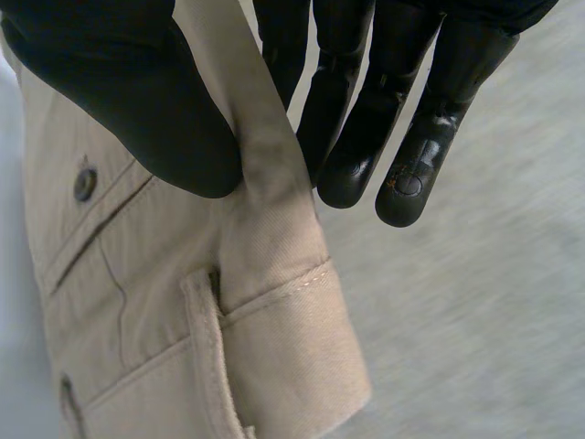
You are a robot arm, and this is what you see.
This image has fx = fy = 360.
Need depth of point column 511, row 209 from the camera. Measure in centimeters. 36.0 centimeters
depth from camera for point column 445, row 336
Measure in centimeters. 37.6 centimeters
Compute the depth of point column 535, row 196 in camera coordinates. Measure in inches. 13.9 inches
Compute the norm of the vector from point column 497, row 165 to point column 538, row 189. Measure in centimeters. 4.5 centimeters
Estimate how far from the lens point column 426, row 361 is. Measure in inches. 15.0 inches
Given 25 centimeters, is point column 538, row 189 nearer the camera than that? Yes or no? no
